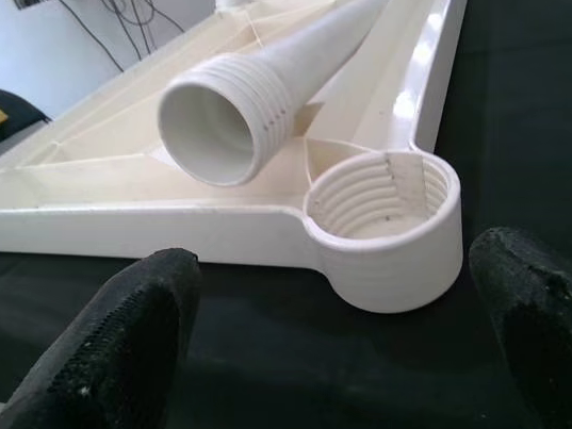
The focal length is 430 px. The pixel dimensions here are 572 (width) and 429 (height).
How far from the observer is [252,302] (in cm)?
18.5

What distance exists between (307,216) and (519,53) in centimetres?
23.9

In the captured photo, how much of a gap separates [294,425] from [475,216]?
112mm

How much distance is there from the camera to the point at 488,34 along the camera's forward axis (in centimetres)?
33.4

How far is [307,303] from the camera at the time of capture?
0.570ft

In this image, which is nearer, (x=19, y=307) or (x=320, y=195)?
(x=320, y=195)

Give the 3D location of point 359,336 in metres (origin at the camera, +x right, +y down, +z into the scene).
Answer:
(0.026, 0.044, 0.155)

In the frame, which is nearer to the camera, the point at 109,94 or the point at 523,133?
the point at 523,133

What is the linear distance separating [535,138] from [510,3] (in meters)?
0.23

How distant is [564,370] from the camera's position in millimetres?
67

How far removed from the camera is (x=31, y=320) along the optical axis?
24.1 centimetres

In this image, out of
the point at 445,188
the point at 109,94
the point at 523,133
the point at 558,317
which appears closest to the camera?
the point at 558,317

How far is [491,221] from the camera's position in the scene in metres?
0.18

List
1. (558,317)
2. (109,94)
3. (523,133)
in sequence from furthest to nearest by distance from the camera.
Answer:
(109,94) > (523,133) > (558,317)

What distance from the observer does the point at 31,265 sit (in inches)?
11.53

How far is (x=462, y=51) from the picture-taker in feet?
1.06

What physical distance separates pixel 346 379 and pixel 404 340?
2.4cm

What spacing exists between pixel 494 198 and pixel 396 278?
0.255 ft

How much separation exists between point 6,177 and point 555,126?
1.254ft

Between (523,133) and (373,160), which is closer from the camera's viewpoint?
(373,160)

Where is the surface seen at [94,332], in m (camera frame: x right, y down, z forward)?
(-0.029, 0.018, 0.067)

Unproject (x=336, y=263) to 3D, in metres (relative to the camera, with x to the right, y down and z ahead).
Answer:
(0.017, 0.017, 0.148)

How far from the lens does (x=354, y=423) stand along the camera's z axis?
14.2 cm
